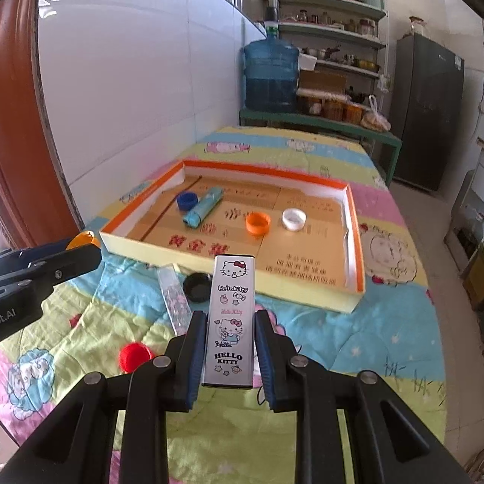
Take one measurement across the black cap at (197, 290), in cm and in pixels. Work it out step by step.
Physical span ≈ 3.2 cm
Opposite edges: (197, 272), (197, 303)
Apparent span = 303 - 272 = 31 px
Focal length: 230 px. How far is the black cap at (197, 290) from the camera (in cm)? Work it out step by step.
Depth = focal length · physical span / apparent span = 230 · 3.2 / 31 = 23.7 cm
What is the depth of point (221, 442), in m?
0.131
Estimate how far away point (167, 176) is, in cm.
37.0
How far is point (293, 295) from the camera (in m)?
0.213
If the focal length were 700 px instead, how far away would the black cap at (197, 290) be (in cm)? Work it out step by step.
Depth = focal length · physical span / apparent span = 700 · 3.2 / 31 = 72.3 cm
